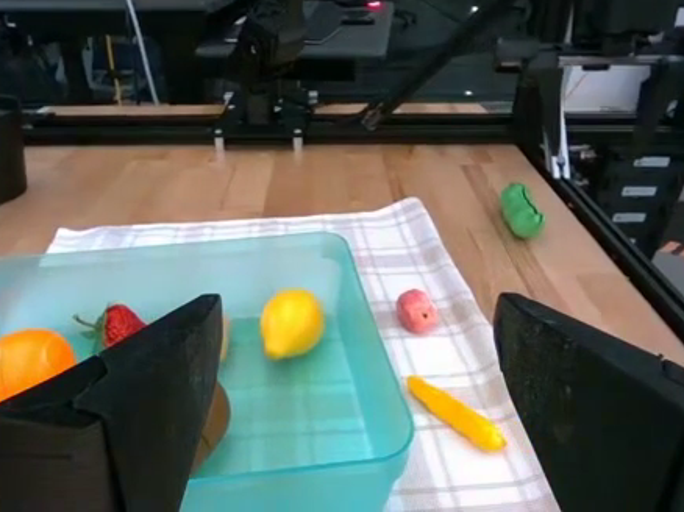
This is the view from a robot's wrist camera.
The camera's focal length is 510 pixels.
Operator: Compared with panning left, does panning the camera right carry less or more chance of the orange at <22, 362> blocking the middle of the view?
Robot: less
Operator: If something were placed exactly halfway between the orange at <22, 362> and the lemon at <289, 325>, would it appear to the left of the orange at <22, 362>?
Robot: no
